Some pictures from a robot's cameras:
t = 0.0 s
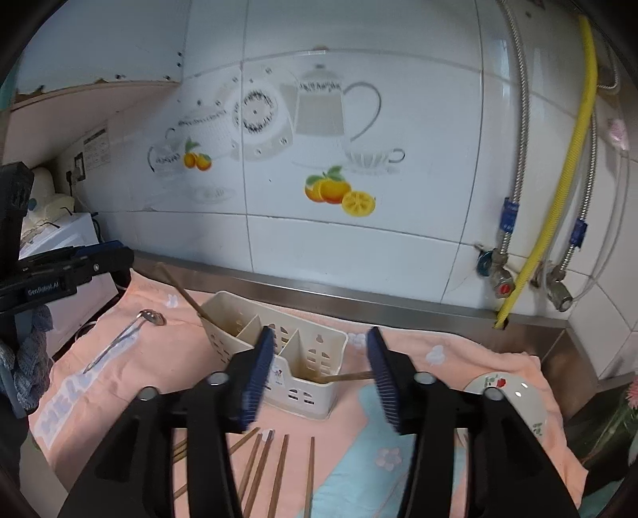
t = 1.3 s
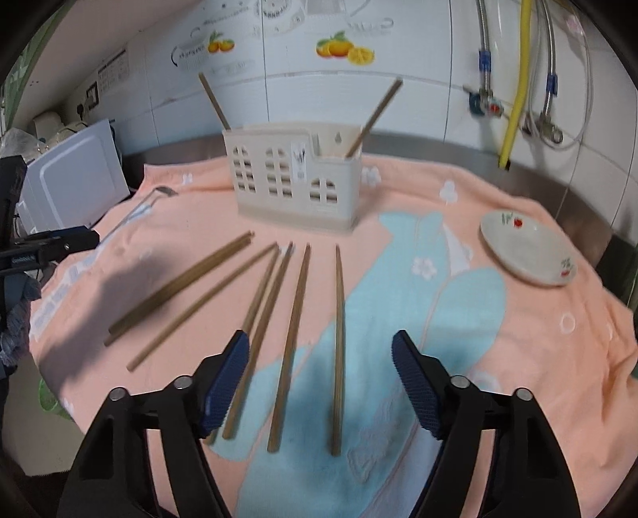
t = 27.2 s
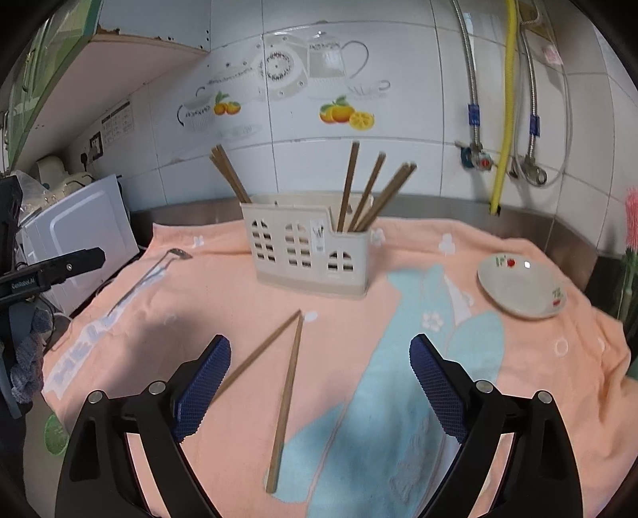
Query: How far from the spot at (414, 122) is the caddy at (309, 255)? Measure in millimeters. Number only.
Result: 312
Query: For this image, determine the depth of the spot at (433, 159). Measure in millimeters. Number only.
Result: 394
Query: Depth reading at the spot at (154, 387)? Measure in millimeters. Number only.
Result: 64
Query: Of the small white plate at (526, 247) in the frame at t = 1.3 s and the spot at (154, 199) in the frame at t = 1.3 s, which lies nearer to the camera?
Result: small white plate at (526, 247) in the frame at t = 1.3 s
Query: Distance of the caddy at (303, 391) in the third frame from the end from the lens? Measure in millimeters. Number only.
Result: 274
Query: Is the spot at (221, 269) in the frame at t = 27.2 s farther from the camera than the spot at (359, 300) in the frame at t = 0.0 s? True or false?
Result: True
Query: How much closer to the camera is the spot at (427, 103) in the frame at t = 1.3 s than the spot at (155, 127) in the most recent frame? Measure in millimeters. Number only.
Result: 118
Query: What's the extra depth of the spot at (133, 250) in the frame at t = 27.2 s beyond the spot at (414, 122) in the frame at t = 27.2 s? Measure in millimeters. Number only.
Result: 183
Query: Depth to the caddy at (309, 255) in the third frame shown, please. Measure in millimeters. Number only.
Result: 354
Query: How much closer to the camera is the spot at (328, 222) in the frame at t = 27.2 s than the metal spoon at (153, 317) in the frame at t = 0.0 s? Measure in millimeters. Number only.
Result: 119
